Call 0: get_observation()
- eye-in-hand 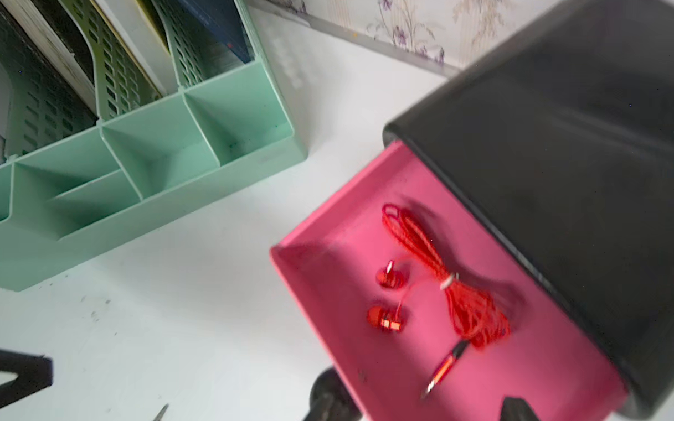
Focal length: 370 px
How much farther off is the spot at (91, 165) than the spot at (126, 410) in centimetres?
roughly 6.0 cm

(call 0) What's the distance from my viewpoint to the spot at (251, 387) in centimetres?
roughly 35.2 cm

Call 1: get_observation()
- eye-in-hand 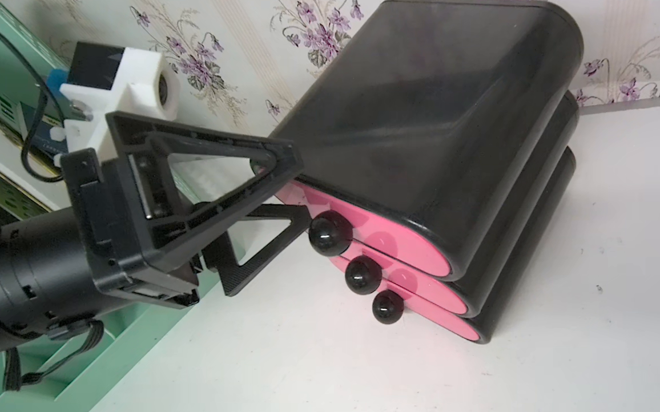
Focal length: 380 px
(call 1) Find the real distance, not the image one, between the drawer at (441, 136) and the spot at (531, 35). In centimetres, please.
roughly 9.8 cm

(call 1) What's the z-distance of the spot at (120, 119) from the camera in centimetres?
roughly 19.7 cm

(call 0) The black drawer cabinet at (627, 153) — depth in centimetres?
roughly 16.3 cm

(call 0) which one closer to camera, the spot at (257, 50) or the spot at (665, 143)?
the spot at (665, 143)

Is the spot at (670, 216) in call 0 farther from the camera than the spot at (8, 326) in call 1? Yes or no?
no

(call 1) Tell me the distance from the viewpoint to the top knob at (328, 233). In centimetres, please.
roughly 25.8 cm

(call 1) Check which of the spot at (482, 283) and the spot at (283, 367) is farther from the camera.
the spot at (283, 367)

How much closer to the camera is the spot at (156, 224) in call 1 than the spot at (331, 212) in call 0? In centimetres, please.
4.8 cm

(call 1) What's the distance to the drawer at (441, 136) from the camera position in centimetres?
roughly 23.4 cm

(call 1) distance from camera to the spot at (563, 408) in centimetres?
roughly 26.2 cm

